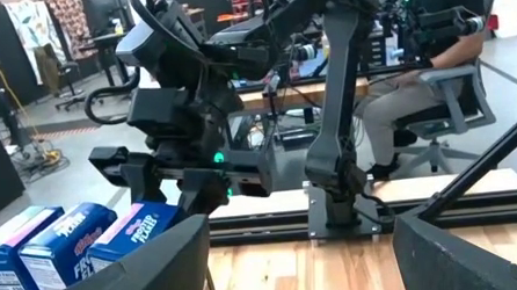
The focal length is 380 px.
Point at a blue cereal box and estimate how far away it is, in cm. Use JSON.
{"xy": [150, 217], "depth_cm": 31.8}
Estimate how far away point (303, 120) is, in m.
3.087
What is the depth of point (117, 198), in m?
2.927
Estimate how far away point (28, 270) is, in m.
0.324
